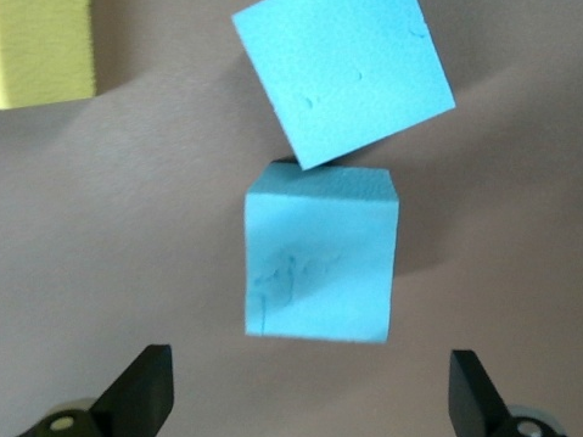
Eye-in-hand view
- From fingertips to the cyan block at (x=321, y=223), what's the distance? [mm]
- 54 millimetres
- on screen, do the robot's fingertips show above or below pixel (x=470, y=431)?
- Above
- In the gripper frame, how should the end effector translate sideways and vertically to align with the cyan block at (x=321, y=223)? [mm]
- Right by 3 millimetres / up by 50 millimetres
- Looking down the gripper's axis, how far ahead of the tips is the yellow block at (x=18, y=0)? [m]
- 0.020 metres
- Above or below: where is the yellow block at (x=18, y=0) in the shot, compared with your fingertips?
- Above
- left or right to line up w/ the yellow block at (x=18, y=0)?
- Left
